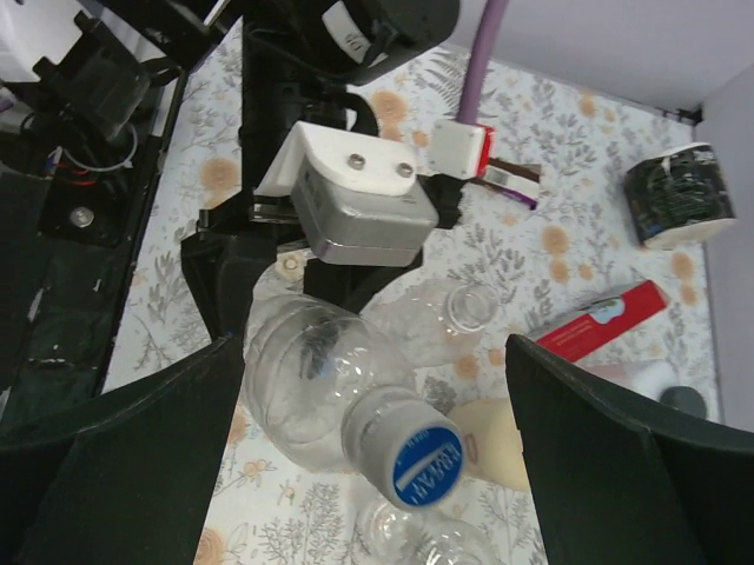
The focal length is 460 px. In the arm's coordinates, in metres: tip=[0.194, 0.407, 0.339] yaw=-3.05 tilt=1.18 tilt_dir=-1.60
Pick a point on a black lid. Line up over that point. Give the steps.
Black lid: pixel (685, 399)
Spot straight below the gripper: (355, 357)
Offset right in the picture ≈ 0.288 m
Offset up in the picture ≈ -0.006 m
Picture right, in the arm's axes = (cos(yaw), sin(yaw)) = (cos(-3.05), sin(-3.05)) = (-0.996, -0.091)
Picture up, in the arm's axes = (-sin(yaw), cos(yaw)) = (0.091, -0.996)
Move = offset right × picture right + offset up × picture up = 0.288 × (-0.996, -0.091) + (-0.006) × (0.091, -0.996) = (-0.287, -0.020) m
New position = tip + move = (0.194, 0.407) + (-0.287, -0.020) = (-0.093, 0.387) m
Length of the move = √((-0.287)² + (-0.020)²) = 0.288 m
Lined up to begin with (within 0.02 m)? 0.288 ≥ 0.02, so no
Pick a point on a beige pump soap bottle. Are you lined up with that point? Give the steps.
Beige pump soap bottle: pixel (485, 420)
Spot straight below the gripper: (355, 357)
Offset right in the picture ≈ 0.161 m
Offset up in the picture ≈ -0.020 m
Picture right, in the arm's axes = (cos(yaw), sin(yaw)) = (cos(-3.05), sin(-3.05)) = (-0.996, -0.091)
Picture up, in the arm's axes = (-sin(yaw), cos(yaw)) = (0.091, -0.996)
Move = offset right × picture right + offset up × picture up = 0.161 × (-0.996, -0.091) + (-0.020) × (0.091, -0.996) = (-0.162, 0.005) m
New position = tip + move = (0.194, 0.407) + (-0.162, 0.005) = (0.032, 0.412) m
Length of the move = √((-0.162)² + 0.005²) = 0.162 m
Lined up (within 0.02 m)? 0.162 ≥ 0.02, so no
